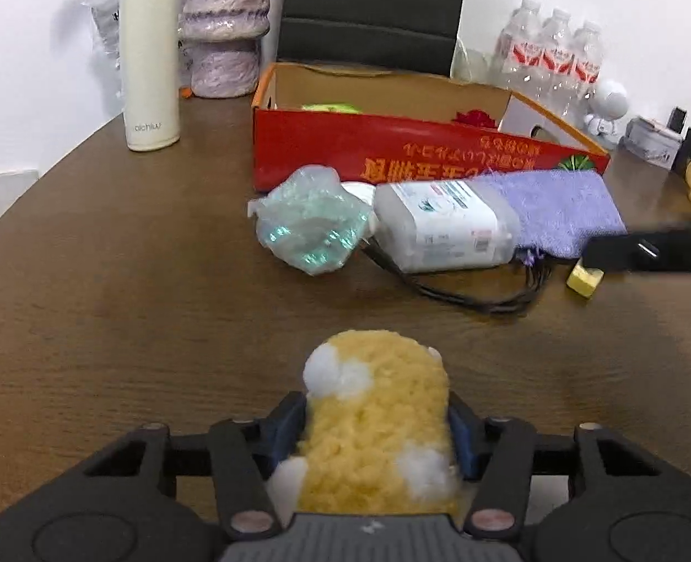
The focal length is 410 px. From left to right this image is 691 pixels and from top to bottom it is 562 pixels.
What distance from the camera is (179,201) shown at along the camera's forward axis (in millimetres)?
316

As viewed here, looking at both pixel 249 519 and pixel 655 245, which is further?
pixel 655 245

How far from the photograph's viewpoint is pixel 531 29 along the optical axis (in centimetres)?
55.9

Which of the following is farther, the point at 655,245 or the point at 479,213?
the point at 479,213

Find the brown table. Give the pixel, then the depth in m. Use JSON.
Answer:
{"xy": [101, 316], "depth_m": 0.212}

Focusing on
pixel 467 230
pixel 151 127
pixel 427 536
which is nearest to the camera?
pixel 427 536

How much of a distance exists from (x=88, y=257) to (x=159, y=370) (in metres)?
0.127

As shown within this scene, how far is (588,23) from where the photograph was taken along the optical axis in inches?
21.07

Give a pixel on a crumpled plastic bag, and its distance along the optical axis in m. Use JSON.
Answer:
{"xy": [309, 223], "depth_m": 0.227}

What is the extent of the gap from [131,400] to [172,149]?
1.037 ft

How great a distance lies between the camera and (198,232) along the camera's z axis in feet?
0.925

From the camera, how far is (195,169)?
0.365 m

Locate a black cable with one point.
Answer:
(494, 307)

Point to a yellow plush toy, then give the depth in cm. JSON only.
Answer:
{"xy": [377, 372], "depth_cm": 12.7}

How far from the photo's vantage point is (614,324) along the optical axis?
0.794ft

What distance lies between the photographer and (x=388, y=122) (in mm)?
296

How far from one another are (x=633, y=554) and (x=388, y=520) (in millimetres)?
40

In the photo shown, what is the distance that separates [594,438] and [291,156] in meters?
0.285

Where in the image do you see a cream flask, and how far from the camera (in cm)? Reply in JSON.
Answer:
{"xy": [149, 46], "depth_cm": 32.8}

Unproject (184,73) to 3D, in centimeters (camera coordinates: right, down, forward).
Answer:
(-28.0, -35.6, 60.3)

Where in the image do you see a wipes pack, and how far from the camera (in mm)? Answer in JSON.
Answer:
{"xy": [444, 225], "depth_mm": 238}

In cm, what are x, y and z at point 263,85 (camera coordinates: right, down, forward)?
(-7.8, -18.2, 34.9)

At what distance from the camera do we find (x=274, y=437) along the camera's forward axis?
101mm
